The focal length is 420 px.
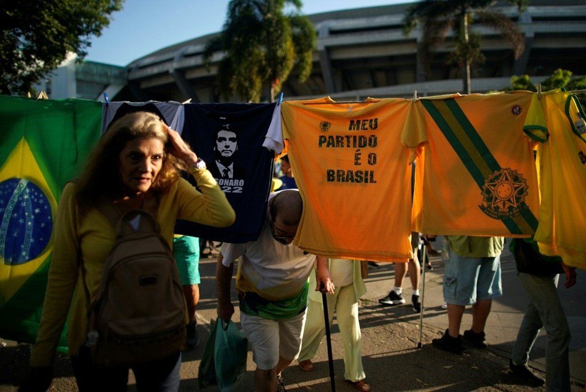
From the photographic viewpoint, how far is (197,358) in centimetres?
430

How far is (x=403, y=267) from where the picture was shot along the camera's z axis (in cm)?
600

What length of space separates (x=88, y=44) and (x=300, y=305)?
13.6 meters

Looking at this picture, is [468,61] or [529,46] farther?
[529,46]

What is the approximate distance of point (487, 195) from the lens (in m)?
3.35

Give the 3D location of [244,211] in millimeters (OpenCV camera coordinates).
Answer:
(-429, 133, 3666)

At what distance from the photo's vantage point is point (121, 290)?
1771 millimetres

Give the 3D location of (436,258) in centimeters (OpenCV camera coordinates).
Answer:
(317, 137, 920)

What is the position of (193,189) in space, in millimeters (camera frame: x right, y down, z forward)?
(-546, -33, 2299)

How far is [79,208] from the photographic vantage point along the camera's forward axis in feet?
6.39

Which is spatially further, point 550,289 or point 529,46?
point 529,46

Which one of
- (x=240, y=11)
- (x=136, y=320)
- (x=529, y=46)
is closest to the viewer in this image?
(x=136, y=320)

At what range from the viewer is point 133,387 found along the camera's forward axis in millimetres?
3760

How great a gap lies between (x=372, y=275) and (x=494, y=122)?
490 centimetres

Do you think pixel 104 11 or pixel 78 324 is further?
pixel 104 11

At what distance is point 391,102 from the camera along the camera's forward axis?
137 inches

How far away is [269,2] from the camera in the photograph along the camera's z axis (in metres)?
18.7

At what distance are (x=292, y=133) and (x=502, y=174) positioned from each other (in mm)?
1758

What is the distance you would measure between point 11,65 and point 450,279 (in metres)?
12.8

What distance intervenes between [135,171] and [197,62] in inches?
1715

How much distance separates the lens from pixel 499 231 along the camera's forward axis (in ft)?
10.9

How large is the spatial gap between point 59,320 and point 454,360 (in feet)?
12.4

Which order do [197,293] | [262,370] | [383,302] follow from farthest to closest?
[383,302], [197,293], [262,370]
